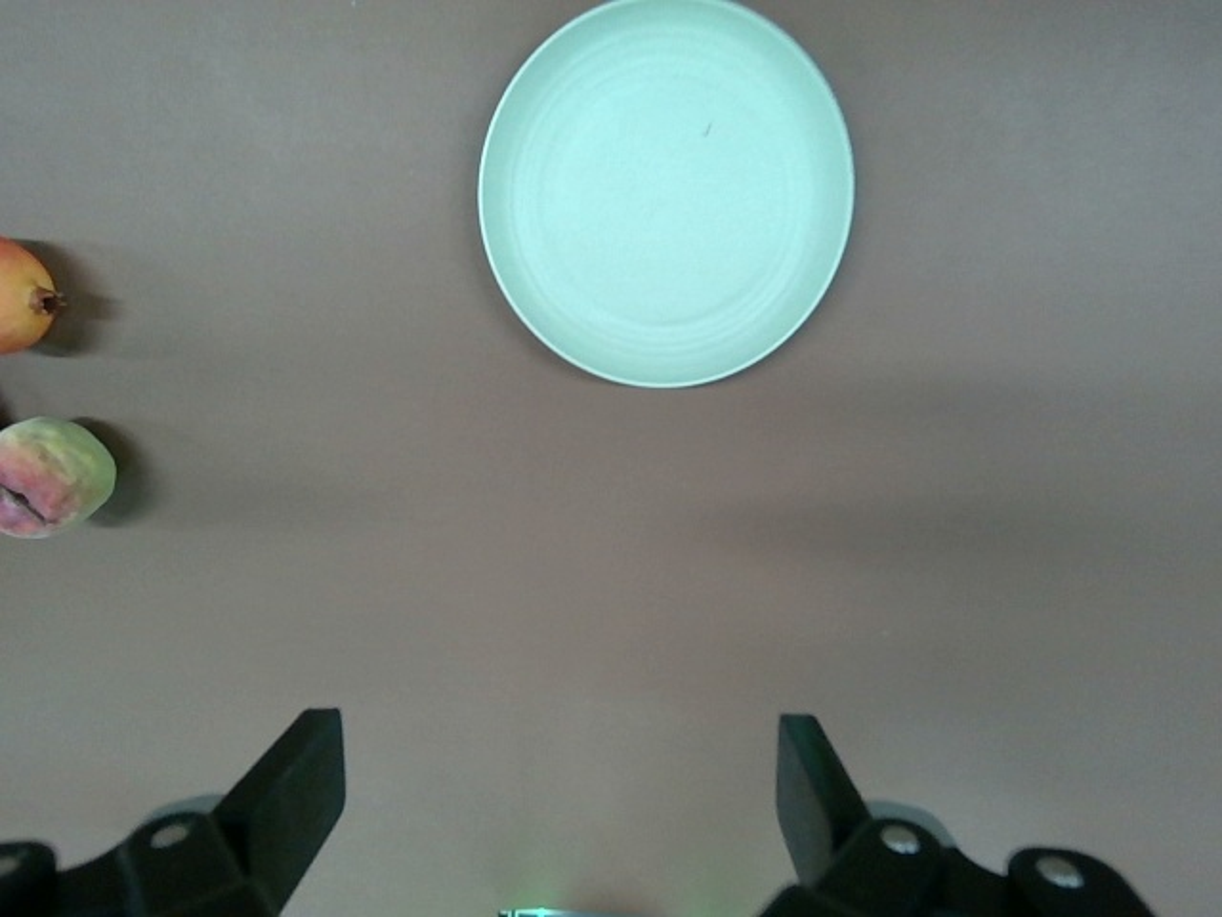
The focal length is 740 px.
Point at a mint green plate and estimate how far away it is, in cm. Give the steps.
Position in the image: (669, 163)
Endpoints: (480, 193), (852, 193)
Size in pixels = 852 - 480 = 372 px
Real size ~ 22.6 cm
Depth = focal length * real size / size in pixels = 740 * 22.6 / 372 = 45.0 cm
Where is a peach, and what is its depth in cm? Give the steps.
Position in the image: (58, 472)
Endpoints: (58, 419), (58, 532)
Size in pixels = 532 - 419 = 113 px
Real size ~ 7.6 cm
Depth = focal length * real size / size in pixels = 740 * 7.6 / 113 = 49.8 cm
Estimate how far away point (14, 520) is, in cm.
48.6
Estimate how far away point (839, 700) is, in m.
0.580
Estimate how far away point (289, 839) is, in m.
0.125
